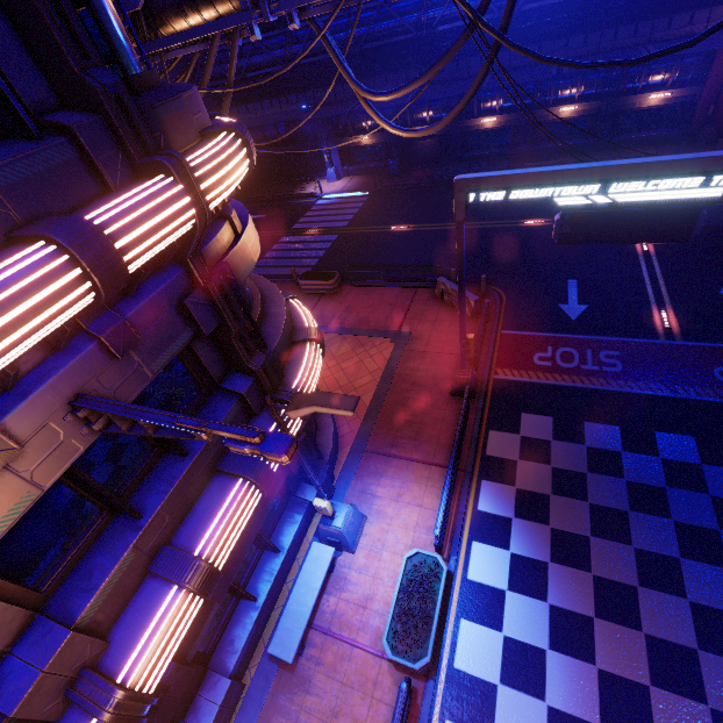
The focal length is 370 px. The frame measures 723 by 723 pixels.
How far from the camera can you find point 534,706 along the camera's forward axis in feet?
24.3

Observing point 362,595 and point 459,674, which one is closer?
point 459,674

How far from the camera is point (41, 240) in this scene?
3.76m

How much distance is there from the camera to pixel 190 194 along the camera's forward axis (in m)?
5.03

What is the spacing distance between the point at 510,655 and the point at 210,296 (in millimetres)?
9626

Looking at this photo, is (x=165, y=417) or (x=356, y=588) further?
(x=356, y=588)

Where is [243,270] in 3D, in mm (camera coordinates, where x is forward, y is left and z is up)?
(7384, 2339, 1801)

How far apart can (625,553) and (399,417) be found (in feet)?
23.1

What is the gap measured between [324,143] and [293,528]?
31791mm

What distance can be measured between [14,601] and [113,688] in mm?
1694

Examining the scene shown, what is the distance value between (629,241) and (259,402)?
876cm

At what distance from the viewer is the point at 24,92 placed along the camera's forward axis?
4.32 meters

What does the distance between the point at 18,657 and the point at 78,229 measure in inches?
209

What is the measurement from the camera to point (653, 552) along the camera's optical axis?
8.84 metres

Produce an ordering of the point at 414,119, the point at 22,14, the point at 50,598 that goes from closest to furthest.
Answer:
the point at 22,14 → the point at 50,598 → the point at 414,119

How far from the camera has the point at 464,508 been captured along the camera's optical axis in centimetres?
1031

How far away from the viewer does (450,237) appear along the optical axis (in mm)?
22060

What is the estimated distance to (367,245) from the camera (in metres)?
23.5

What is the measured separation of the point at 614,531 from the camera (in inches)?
367

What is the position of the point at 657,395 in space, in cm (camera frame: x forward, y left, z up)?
(1181, -941, -110)

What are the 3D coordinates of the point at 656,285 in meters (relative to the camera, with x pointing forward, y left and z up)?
(15.49, -12.26, 3.16)

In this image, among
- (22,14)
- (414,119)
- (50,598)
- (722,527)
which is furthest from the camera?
(414,119)

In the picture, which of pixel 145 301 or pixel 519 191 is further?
pixel 519 191
